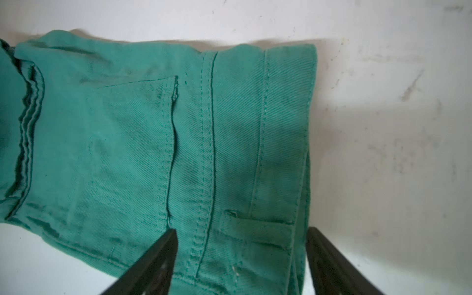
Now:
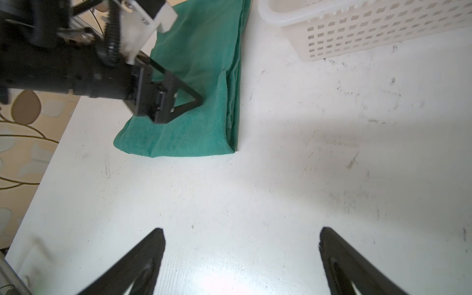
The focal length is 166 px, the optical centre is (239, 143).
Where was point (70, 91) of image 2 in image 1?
moved
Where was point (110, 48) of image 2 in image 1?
moved
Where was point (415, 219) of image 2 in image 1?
out of view
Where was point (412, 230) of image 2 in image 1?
out of view
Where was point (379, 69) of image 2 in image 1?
out of view
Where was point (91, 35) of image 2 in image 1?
moved
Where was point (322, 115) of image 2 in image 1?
[356, 12]
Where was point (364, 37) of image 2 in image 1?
out of view
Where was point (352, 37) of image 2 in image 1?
out of view
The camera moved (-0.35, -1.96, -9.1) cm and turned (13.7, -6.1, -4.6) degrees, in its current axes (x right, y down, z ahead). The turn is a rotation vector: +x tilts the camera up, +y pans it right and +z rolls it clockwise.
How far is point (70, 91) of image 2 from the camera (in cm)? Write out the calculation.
Same point in image 1: it moved, so can't triangulate
Depth ≈ 18.8 cm
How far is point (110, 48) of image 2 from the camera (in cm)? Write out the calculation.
Same point in image 1: it moved, so can't triangulate
Depth ≈ 18.4 cm
